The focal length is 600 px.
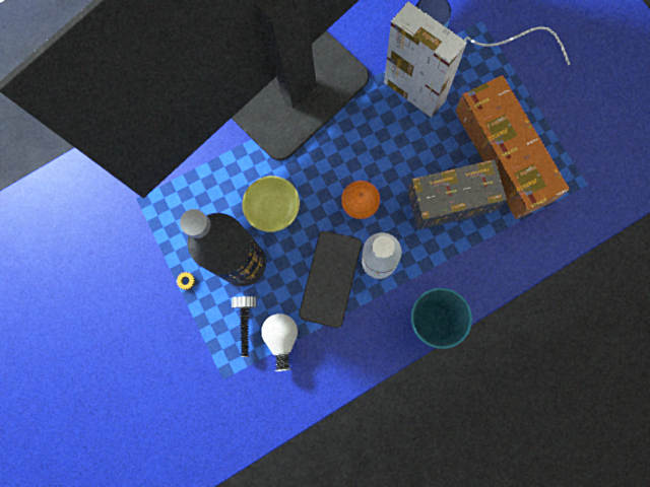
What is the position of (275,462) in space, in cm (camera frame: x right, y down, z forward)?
(-14.0, 62.3, 170.4)

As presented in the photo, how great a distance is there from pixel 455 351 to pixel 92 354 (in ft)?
3.610

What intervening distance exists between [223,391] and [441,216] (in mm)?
423

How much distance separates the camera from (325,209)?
3.158ft

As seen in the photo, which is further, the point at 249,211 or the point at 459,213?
the point at 249,211

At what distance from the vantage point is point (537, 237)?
939 millimetres

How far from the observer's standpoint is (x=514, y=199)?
912 millimetres

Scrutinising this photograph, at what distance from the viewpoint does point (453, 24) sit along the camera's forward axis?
101.1 cm

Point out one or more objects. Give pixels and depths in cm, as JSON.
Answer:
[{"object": "bottle", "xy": [223, 247], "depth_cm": 73.1}, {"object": "bulb", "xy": [280, 338], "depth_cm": 87.8}, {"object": "bolt", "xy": [244, 320], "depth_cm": 91.1}]

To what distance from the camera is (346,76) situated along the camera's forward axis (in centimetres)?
99.2

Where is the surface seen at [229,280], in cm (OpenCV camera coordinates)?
(-13.9, 5.4, 86.7)

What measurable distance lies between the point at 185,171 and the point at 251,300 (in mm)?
248

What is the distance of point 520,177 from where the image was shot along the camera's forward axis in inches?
34.98

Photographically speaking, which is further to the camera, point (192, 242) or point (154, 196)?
point (154, 196)

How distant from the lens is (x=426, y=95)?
928 millimetres

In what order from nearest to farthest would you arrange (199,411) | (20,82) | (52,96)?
1. (20,82)
2. (52,96)
3. (199,411)

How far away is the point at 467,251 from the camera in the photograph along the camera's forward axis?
94.0 centimetres

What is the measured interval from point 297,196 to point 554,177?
1.271 feet
